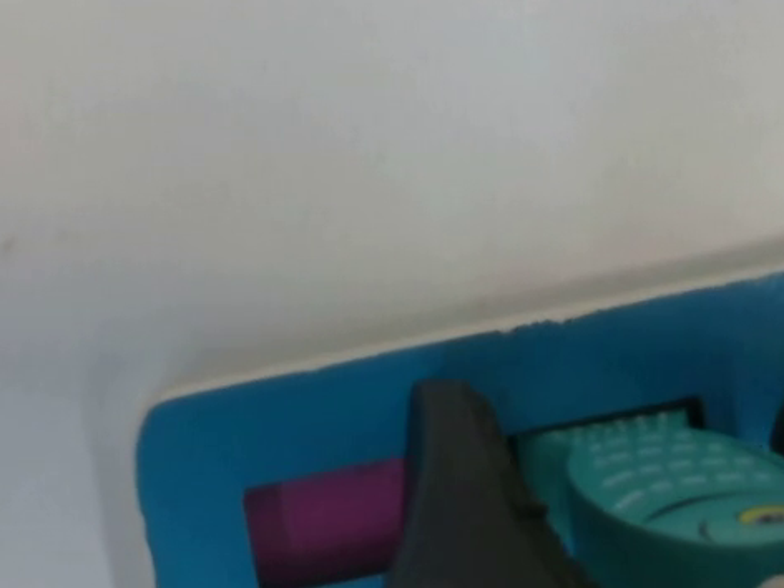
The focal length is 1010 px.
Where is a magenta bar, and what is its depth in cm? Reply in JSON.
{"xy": [328, 529], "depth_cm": 13.0}
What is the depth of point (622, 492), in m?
0.104
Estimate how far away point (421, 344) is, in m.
0.127
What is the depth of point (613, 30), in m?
0.131
